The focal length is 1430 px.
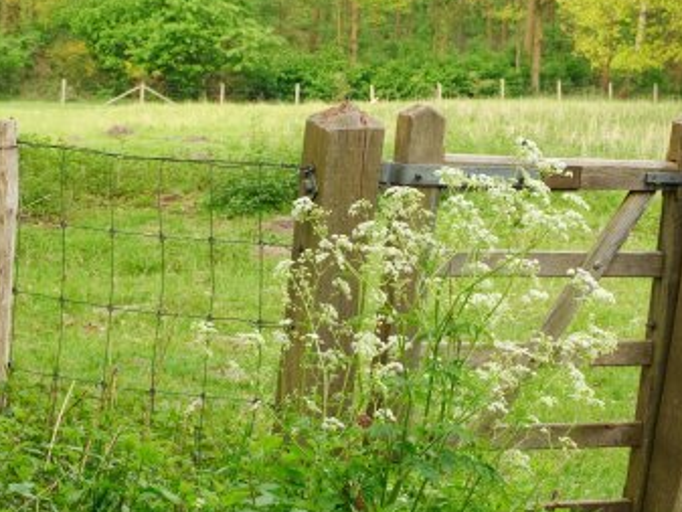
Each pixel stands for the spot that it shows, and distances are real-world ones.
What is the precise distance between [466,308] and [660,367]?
2.19m

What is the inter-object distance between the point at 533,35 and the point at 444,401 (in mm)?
53215

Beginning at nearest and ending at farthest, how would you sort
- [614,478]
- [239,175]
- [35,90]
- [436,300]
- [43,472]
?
[436,300], [43,472], [614,478], [239,175], [35,90]

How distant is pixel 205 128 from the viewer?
26403 millimetres

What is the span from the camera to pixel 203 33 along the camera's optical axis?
52.4 metres

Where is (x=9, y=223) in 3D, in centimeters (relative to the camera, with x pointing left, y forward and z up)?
(134, 576, 13)

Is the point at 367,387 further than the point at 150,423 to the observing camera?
No

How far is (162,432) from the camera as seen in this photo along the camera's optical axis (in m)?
5.51

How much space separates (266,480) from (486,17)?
59.3 m

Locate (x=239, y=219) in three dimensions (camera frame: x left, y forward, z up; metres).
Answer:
(1.28, 18.11, 0.46)

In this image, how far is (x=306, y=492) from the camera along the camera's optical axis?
3969 millimetres

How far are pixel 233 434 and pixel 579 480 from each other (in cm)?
288

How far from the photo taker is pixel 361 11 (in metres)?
62.6

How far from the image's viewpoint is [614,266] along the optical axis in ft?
19.4

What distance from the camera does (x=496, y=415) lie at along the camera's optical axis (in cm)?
562

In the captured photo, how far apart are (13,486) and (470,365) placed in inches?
81.8

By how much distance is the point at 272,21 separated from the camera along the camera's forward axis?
58262 mm

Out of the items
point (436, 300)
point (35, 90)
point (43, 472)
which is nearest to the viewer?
point (436, 300)

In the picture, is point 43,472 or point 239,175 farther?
point 239,175

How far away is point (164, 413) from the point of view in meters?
5.91

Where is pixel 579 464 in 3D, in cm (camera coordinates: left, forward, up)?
(-135, 813, -118)

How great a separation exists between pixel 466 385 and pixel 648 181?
2.37 metres

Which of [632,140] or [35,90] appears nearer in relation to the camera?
[632,140]
